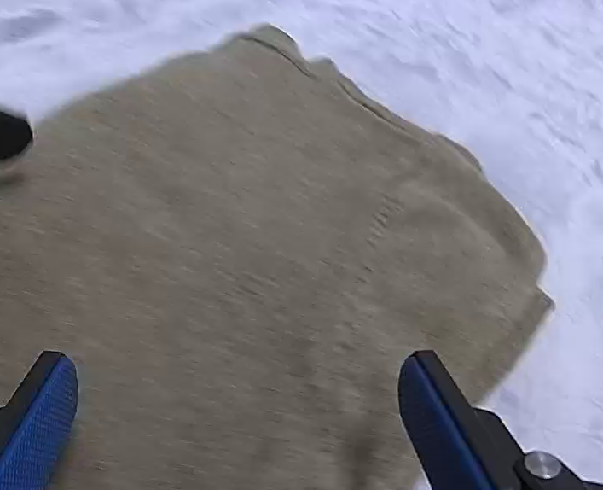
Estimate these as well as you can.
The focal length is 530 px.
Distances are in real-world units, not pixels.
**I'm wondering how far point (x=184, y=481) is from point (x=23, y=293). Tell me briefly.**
roughly 3.1 inches

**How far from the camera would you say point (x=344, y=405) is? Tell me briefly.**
Estimated at 5.8 inches.

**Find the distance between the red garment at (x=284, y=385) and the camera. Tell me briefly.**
I don't see any red garment in this image.

